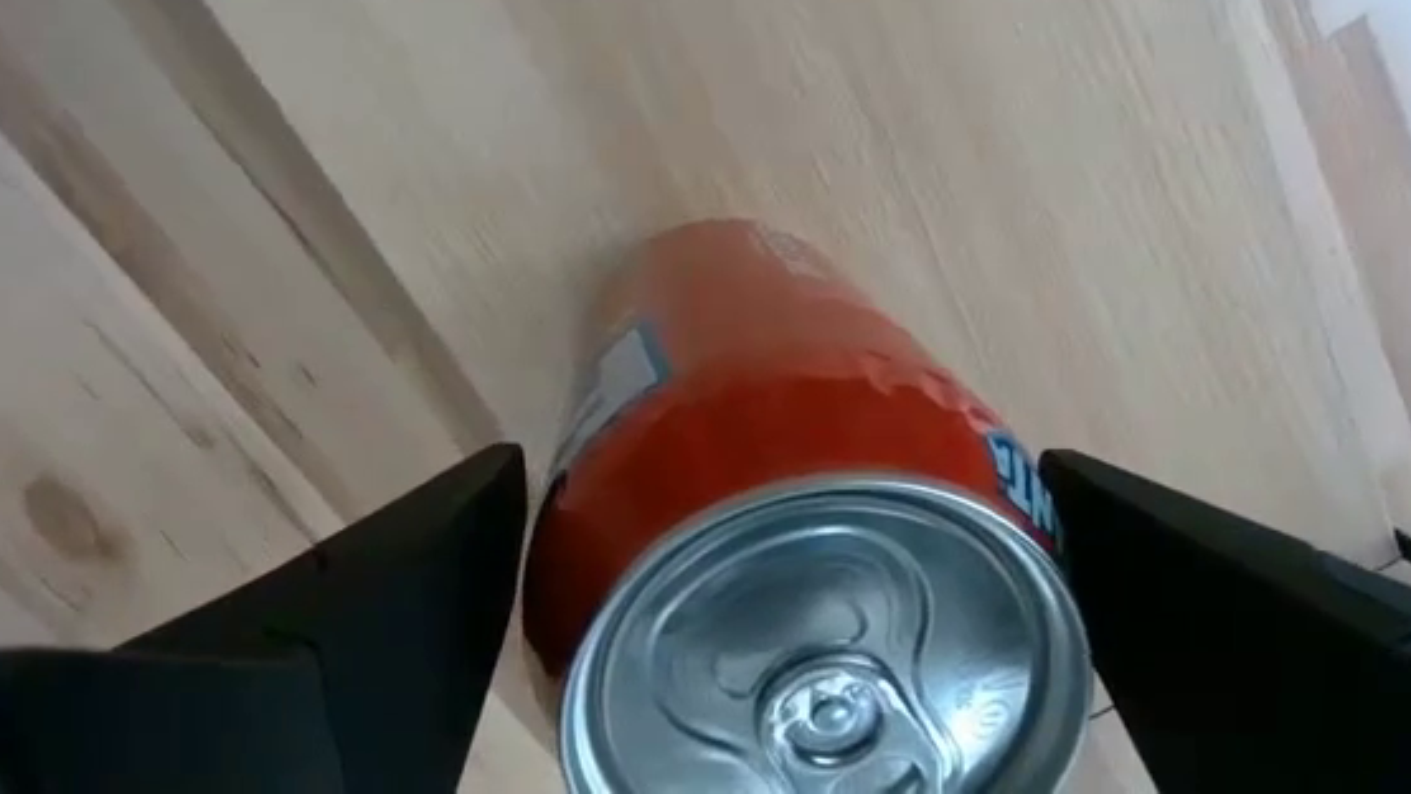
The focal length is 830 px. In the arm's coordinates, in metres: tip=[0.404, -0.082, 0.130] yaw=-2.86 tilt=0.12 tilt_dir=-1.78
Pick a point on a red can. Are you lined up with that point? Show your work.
Red can: at (762, 386)
Where the gripper would land: (804, 479)
Offset right in the image ≈ -0.008 m
Offset up in the image ≈ 0.019 m
Image right, in the arm's axes = (cos(yaw), sin(yaw)) = (cos(-2.86), sin(-2.86)) = (-0.961, -0.278)
Image up, in the arm's axes = (-sin(yaw), cos(yaw)) = (0.278, -0.961)
Move = offset right × image right + offset up × image up = -0.008 × (-0.961, -0.278) + 0.019 × (0.278, -0.961) = (0.013, -0.016) m
New position = tip + move = (0.404, -0.082) + (0.013, -0.016) = (0.417, -0.098) m
Length of the move = √(0.013² + (-0.016)²) = 0.021 m
Lined up (within 0.02 m)? 0.021 ≥ 0.02, so no
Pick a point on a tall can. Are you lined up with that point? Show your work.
Tall can: at (800, 620)
Where the gripper would land: (804, 479)
Offset right in the image ≈ -0.005 m
Offset up in the image ≈ -0.004 m
Image right, in the arm's axes = (cos(yaw), sin(yaw)) = (cos(-2.86), sin(-2.86)) = (-0.961, -0.278)
Image up, in the arm's axes = (-sin(yaw), cos(yaw)) = (0.278, -0.961)
Move = offset right × image right + offset up × image up = -0.005 × (-0.961, -0.278) + (-0.004) × (0.278, -0.961) = (0.004, 0.005) m
New position = tip + move = (0.404, -0.082) + (0.004, 0.005) = (0.408, -0.077) m
Length of the move = √(0.004² + 0.005²) = 0.006 m
Lined up (within 0.02 m)? 0.006 < 0.02, so yes
